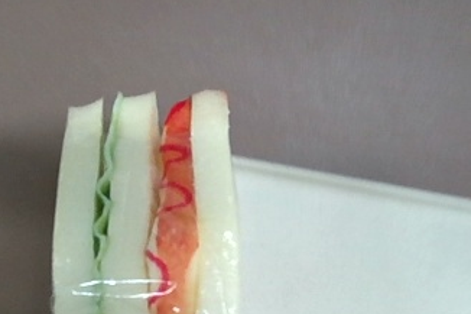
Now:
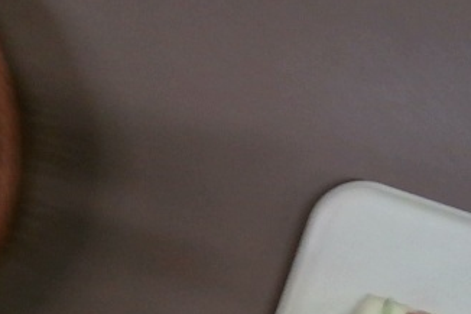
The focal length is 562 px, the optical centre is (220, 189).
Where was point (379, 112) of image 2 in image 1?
[160, 68]
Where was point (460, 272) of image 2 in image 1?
[284, 247]
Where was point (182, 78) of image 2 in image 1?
out of view
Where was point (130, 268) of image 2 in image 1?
out of view
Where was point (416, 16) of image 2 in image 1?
out of view
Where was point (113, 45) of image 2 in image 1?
out of view
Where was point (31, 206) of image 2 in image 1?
out of view
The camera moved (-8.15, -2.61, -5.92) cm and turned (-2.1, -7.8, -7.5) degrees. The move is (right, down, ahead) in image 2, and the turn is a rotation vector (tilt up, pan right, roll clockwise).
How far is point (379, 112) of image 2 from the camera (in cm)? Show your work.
Same point in image 1: (160, 68)
Lens distortion: small
Without the rotation = (160, 68) rotated by (2.1, 7.8, 7.5) degrees = (254, 45)
Disparity in x = 254 - 379 = -125 px
Pixels from centre = 254 - 220 = 34 px
Depth = (focal length * move right - pixels from centre * move ahead) / disparity = (562 * (-8.15) - 34 * (-5.92)) / (-125) = (-4580.3 - (-201.28)) / (-125) = -4379.02 / (-125) = 35.0 cm
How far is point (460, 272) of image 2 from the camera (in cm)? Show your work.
Same point in image 1: (284, 247)
Lens distortion: small
Without the rotation = (284, 247) rotated by (2.1, 7.8, 7.5) degrees = (356, 241)
Disparity in x = 356 - 460 = -104 px
Pixels from centre = 356 - 220 = 136 px
Depth = (focal length * move right - pixels from centre * move ahead) / disparity = (562 * (-8.15) - 136 * (-5.92)) / (-104) = (-4580.3 - (-805.12)) / (-104) = -3775.18 / (-104) = 36.3 cm
